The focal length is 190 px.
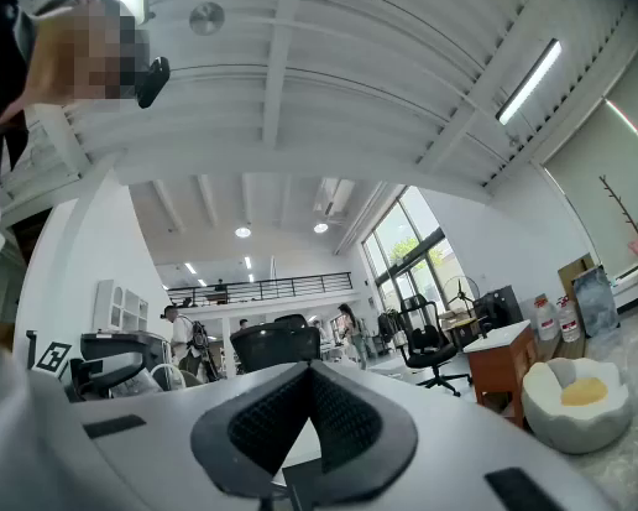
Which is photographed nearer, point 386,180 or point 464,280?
point 386,180

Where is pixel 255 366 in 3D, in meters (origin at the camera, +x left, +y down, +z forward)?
(0.384, 0.667, 0.977)

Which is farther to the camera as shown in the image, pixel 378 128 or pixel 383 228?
pixel 383 228

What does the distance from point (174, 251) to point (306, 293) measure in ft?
17.83

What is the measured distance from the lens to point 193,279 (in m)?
6.69

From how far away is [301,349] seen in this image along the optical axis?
1506 millimetres

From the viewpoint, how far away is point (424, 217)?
456.4 cm

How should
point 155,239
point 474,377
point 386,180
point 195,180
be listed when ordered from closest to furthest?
1. point 474,377
2. point 386,180
3. point 195,180
4. point 155,239

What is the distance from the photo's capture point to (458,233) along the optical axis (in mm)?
3465

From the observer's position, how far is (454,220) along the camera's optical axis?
11.561ft

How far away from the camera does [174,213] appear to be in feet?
18.80

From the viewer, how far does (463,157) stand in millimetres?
2114

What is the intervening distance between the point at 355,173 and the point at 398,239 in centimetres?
426.5

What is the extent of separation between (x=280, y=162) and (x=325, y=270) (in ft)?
20.64

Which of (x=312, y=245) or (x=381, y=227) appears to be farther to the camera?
(x=312, y=245)

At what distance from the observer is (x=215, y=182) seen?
551.8 centimetres

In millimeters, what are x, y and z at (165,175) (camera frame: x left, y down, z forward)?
(1336, -741, 1316)

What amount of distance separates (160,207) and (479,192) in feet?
28.45

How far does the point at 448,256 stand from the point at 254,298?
6326 millimetres

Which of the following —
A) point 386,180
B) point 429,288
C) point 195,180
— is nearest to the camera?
point 386,180

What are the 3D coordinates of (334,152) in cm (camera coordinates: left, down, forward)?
(-15.6, -102.0, 176.3)

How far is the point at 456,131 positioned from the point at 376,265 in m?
5.42

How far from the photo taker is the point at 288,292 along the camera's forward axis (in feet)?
22.18
